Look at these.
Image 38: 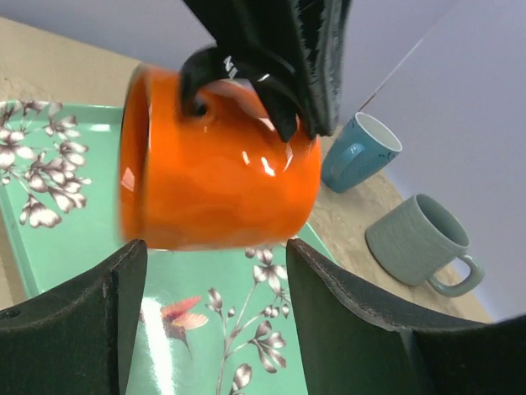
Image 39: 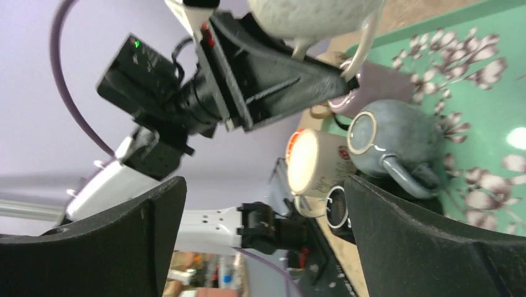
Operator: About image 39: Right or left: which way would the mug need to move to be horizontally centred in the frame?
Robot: Left.
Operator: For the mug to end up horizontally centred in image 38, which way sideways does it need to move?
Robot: Left.
